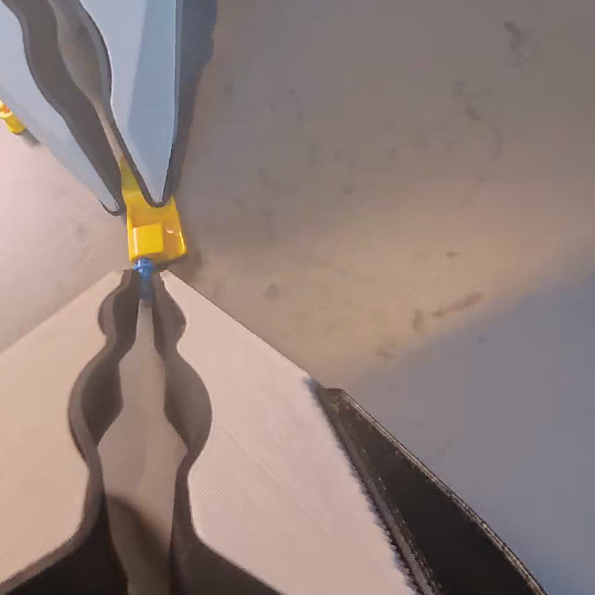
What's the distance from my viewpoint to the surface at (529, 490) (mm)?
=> Its depth is about 135 mm.
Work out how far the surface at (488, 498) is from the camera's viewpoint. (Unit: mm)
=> About 135 mm from the camera.
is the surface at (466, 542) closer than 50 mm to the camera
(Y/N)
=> N
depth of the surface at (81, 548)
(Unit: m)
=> The camera is 0.064 m from the surface at (81, 548).
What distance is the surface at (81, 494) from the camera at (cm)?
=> Looks like 7.1 cm.
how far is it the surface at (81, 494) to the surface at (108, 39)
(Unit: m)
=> ~0.100 m
